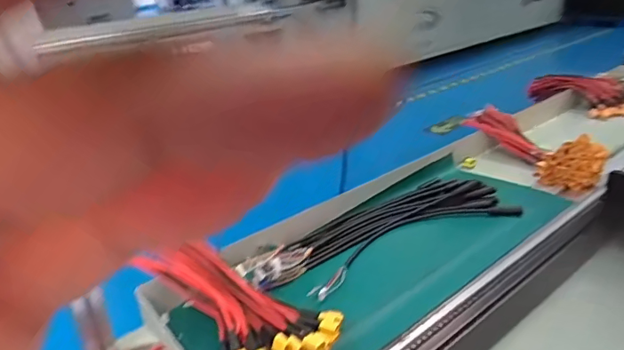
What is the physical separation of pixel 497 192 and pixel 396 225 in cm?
17.1

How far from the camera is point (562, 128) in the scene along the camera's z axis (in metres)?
1.076

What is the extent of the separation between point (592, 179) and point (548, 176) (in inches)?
2.80

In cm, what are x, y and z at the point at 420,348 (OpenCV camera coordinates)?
(11.6, 18.6, 54.9)

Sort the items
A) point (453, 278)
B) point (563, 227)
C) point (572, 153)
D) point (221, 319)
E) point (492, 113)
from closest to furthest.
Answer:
point (221, 319), point (453, 278), point (563, 227), point (572, 153), point (492, 113)

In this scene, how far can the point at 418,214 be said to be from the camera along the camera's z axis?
0.760 meters

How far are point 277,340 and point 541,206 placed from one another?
488 millimetres

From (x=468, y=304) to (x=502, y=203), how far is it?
0.221 meters

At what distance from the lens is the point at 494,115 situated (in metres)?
0.949

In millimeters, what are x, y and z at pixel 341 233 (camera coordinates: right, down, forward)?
(42, 82, 720)

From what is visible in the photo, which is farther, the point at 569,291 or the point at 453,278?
the point at 569,291

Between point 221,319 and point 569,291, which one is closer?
point 221,319

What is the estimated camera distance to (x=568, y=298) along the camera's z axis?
72.5 centimetres

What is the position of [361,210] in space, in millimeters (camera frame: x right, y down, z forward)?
(74, 54, 771)

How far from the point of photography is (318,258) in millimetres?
680

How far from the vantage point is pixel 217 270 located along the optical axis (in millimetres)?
573

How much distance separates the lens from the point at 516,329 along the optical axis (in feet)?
2.249

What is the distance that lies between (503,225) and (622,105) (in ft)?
1.954

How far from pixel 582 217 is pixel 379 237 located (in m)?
0.298

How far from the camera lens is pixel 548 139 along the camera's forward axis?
1.070 m

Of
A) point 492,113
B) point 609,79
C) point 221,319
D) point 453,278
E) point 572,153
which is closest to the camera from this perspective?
point 221,319

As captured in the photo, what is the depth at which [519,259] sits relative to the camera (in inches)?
26.31

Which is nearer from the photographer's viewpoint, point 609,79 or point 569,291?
point 569,291
